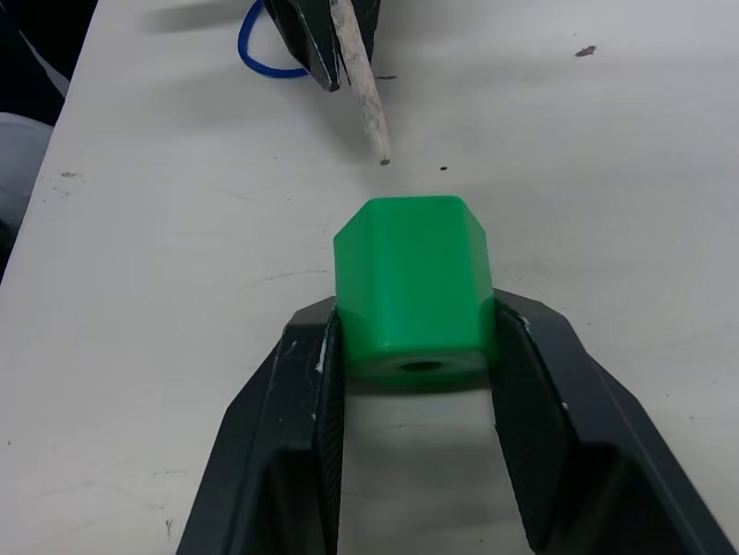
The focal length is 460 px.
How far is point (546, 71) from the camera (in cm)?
13.2
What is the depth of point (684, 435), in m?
0.08
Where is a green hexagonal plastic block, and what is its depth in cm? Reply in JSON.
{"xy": [413, 283], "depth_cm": 7.7}
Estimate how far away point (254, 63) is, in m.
0.14
